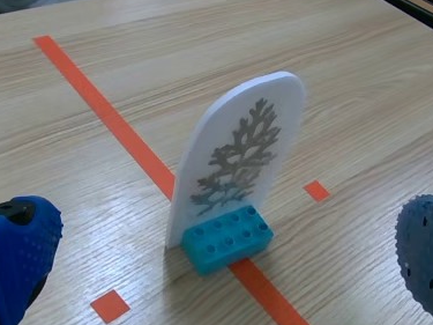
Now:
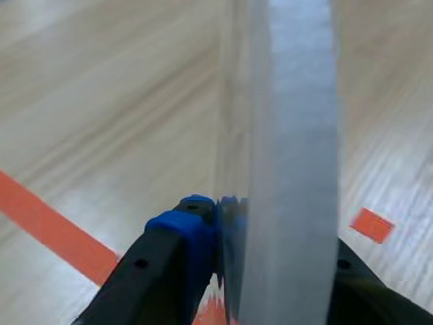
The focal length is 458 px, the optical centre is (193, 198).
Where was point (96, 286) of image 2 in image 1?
[144, 171]
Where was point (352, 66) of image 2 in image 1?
[352, 98]
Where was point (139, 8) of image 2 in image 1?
[220, 19]
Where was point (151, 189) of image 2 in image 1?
[191, 133]
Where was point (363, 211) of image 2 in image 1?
[315, 182]
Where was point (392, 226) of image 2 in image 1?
[329, 194]
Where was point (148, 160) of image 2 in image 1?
[194, 117]
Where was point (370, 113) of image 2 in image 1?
[349, 131]
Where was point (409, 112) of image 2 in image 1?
[376, 137]
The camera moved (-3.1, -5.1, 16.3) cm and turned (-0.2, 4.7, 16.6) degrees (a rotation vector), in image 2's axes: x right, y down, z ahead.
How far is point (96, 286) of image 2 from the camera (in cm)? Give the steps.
In image 1: (144, 171)
Lens distortion: small
Corrected for the turn = (144, 171) rotated by (0.2, -4.7, -16.6) degrees = (100, 190)
Parallax in y = 190 - 286 = -96 px
Pixels from centre = 190 - 198 = -8 px
Depth = (focal length * move down - pixels from centre * move ahead) / parallax = (458 * (-5.1) - (-8) * 16.3) / (-96) = (-2335.8 - (-130.4)) / (-96) = -2205.4 / (-96) = 23.0 cm
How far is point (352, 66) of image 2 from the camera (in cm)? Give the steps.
In image 1: (352, 98)
Lens distortion: small
Corrected for the turn = (352, 98) rotated by (0.2, -4.7, -16.6) degrees = (277, 63)
Parallax in x = 277 - 352 = -75 px
Pixels from centre = 277 - 193 = 84 px
Depth = (focal length * move right - pixels from centre * move ahead) / parallax = (458 * (-3.1) - 84 * 16.3) / (-75) = (-1419.8 - 1369.2) / (-75) = -2789 / (-75) = 37.2 cm
